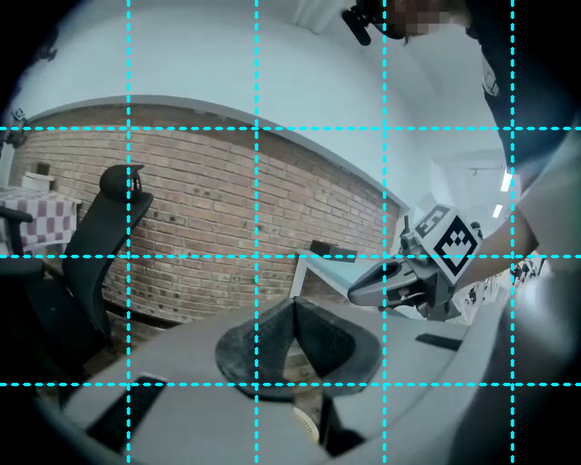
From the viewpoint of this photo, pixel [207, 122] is 60 centimeters away.
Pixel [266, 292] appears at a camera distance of 88 centimeters.
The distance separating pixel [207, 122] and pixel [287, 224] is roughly 81 centimeters.
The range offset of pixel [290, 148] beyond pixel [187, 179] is 20 centimeters.
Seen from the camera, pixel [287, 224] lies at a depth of 88 centimeters.
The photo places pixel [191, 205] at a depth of 65 centimeters.
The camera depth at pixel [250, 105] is 57 centimeters.
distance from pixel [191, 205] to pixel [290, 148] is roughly 70 centimeters
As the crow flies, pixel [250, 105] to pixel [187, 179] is 53 centimeters.
